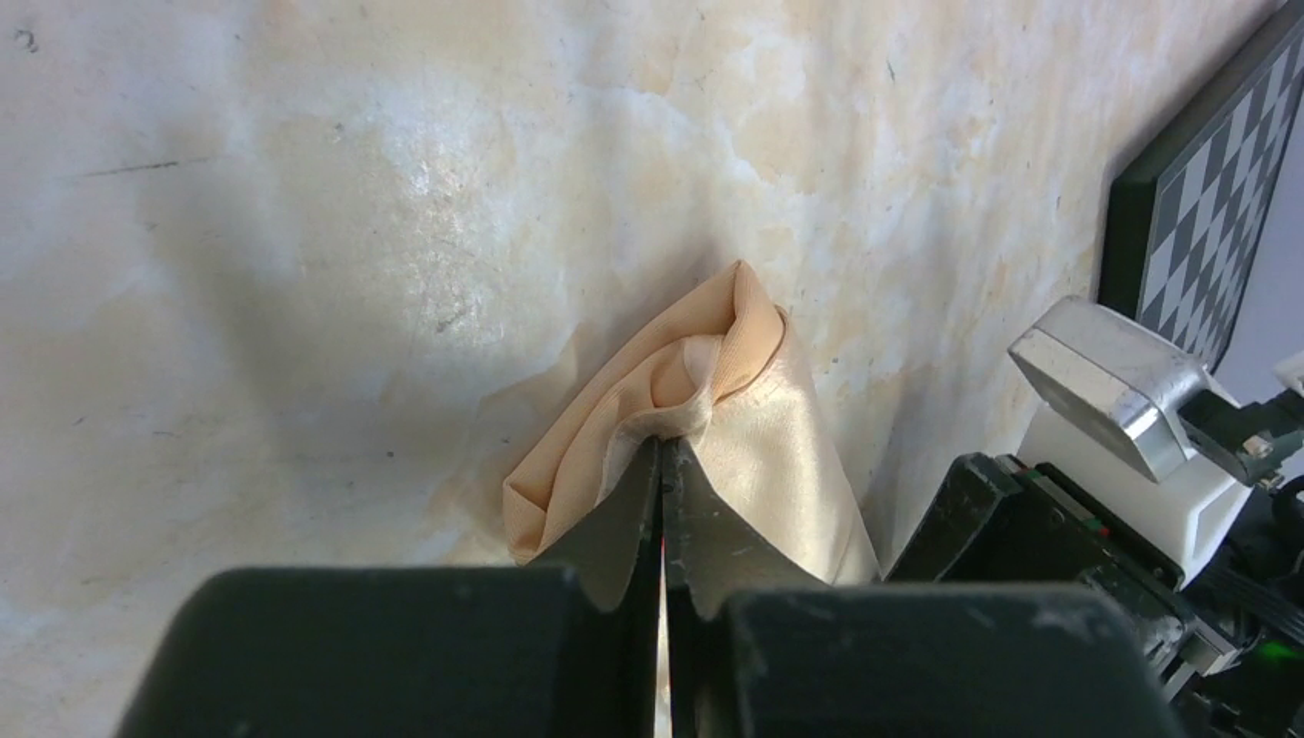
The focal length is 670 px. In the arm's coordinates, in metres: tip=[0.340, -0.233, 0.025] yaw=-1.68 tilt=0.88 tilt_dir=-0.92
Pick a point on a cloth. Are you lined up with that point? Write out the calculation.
Cloth: pixel (703, 380)
Spot straight below the gripper: (629, 438)
Offset right in the picture ≈ 0.004 m
Offset up in the picture ≈ 0.020 m
Picture right, in the arm's axes = (cos(yaw), sin(yaw)) = (cos(-1.68), sin(-1.68)) = (-0.109, -0.994)
Picture up, in the arm's axes = (-sin(yaw), cos(yaw)) = (0.994, -0.109)
Move = offset right * picture right + offset up * picture up = 0.004 * (-0.109, -0.994) + 0.020 * (0.994, -0.109) = (0.019, -0.006) m
New position = tip + move = (0.340, -0.233) + (0.019, -0.006) = (0.359, -0.239) m
Distance to move = sqrt(0.019^2 + (-0.006)^2) = 0.01992 m
Lined up (within 0.02 m)? 0.01992 < 0.02, so yes
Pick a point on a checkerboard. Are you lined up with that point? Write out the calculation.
Checkerboard: pixel (1201, 206)
Spot straight below the gripper: (629, 438)
Offset right in the picture ≈ 0.410 m
Offset up in the picture ≈ 0.039 m
Picture right, in the arm's axes = (cos(yaw), sin(yaw)) = (cos(-1.68), sin(-1.68)) = (-0.109, -0.994)
Picture up, in the arm's axes = (-sin(yaw), cos(yaw)) = (0.994, -0.109)
Move = offset right * picture right + offset up * picture up = 0.410 * (-0.109, -0.994) + 0.039 * (0.994, -0.109) = (-0.006, -0.412) m
New position = tip + move = (0.340, -0.233) + (-0.006, -0.412) = (0.334, -0.645) m
Distance to move = sqrt((-0.006)^2 + (-0.412)^2) = 0.412 m
Lined up (within 0.02 m)? 0.412 >= 0.02, so no
